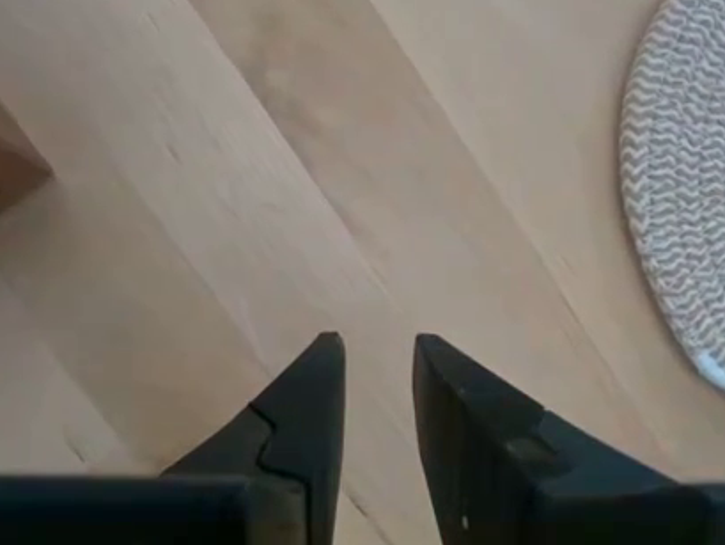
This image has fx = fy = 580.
(1) depth from camera for point [403, 112]
(a) 0.10 metres
(b) 0.33 metres
(c) 0.18 metres
(d) 0.06 metres
Solution: (c)
(2) Let me know the depth of point [328, 2].
(a) 0.12 metres
(b) 0.27 metres
(c) 0.08 metres
(d) 0.18 metres
Solution: (d)
(3) the depth at point [206, 341]?
(a) 0.03 metres
(b) 0.09 metres
(c) 0.05 metres
(d) 0.17 metres
Solution: (d)
